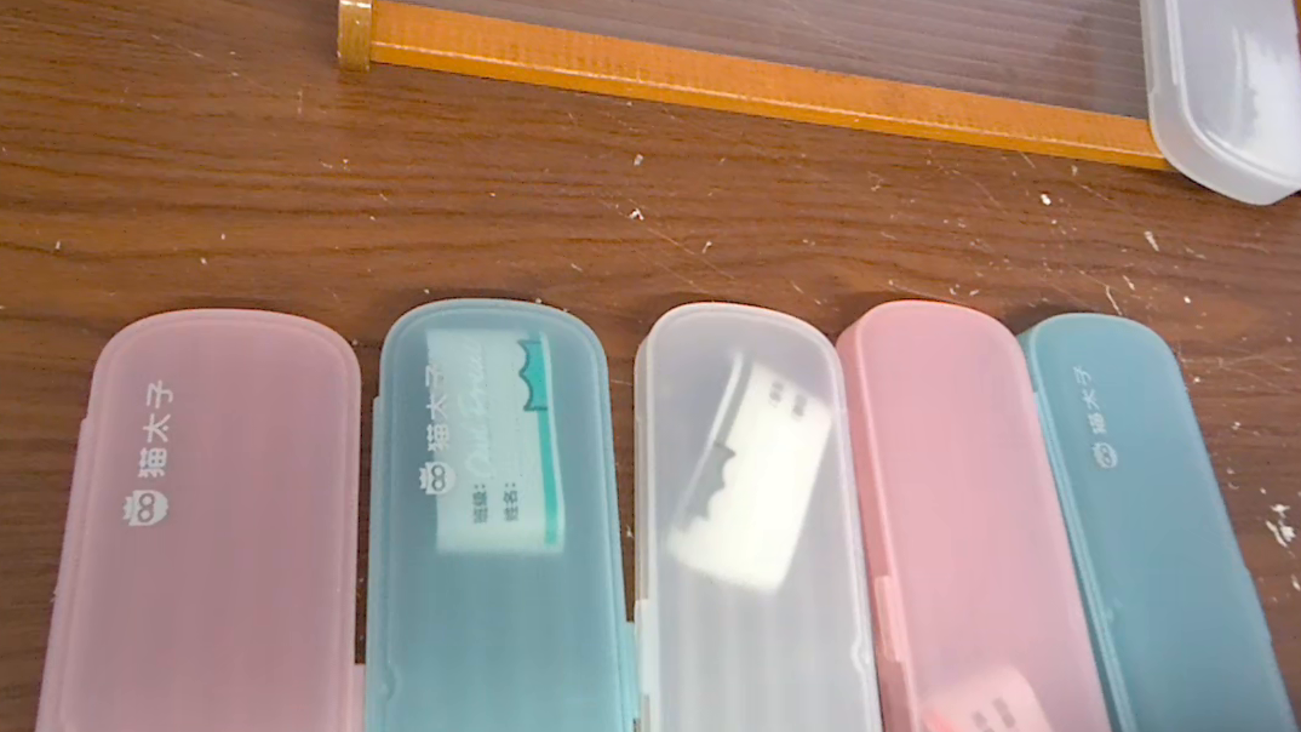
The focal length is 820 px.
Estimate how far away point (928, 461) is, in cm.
28.9
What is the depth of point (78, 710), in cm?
20.0
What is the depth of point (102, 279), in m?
0.258
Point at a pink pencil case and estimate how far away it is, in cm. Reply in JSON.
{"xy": [204, 675], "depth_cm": 21.0}
